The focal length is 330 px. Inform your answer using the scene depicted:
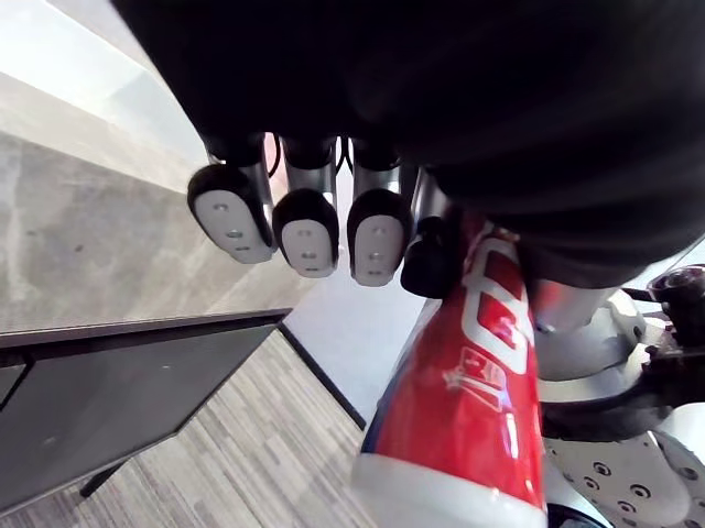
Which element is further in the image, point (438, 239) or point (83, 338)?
point (83, 338)

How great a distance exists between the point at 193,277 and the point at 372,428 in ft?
1.068

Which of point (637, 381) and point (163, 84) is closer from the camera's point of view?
point (637, 381)

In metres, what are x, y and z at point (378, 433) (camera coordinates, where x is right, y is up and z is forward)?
(0.003, -0.029, 0.062)

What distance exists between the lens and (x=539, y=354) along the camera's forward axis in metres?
0.141

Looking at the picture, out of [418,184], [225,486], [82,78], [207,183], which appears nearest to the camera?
[207,183]

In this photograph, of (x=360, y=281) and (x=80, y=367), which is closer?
(x=360, y=281)

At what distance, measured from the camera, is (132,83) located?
1.677ft

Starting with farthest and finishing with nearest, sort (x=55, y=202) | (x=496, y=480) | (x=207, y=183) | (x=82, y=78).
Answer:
(x=82, y=78)
(x=55, y=202)
(x=207, y=183)
(x=496, y=480)

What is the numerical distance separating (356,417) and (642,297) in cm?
169.1

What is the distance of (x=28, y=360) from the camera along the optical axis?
0.261m

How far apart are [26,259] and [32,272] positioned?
1.3cm

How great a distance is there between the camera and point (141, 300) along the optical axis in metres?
0.307

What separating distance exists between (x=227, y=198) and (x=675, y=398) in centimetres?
14.6

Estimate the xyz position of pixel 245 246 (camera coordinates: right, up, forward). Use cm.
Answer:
(-4.0, 1.0, 11.5)

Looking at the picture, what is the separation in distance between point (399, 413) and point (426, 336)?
0.064 ft

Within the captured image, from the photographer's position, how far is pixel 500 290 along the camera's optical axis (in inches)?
3.16

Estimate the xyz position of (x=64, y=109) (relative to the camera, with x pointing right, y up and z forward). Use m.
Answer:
(-0.155, 0.087, 0.173)

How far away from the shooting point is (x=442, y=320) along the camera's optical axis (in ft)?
0.252

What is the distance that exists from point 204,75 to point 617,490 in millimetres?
216

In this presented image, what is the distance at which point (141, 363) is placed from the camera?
0.388 m

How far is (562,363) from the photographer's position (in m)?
0.132

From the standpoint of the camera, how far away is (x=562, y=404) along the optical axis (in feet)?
0.444
